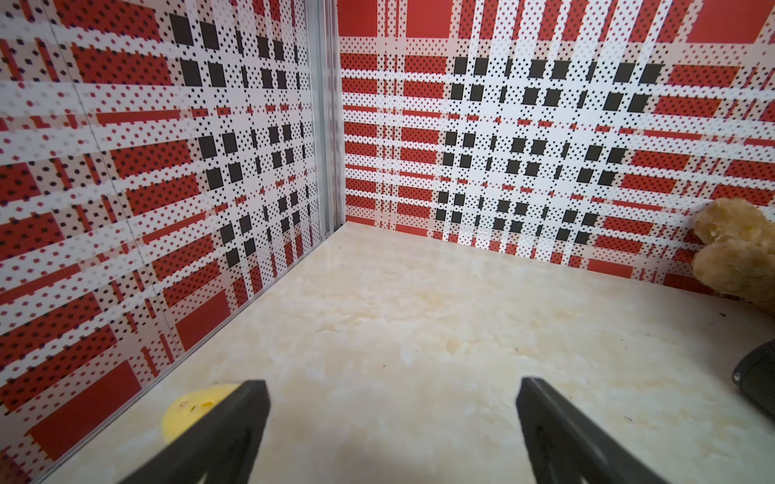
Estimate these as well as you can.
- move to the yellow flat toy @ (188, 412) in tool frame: left 14.9cm, down 11.0cm, forward 6.3cm
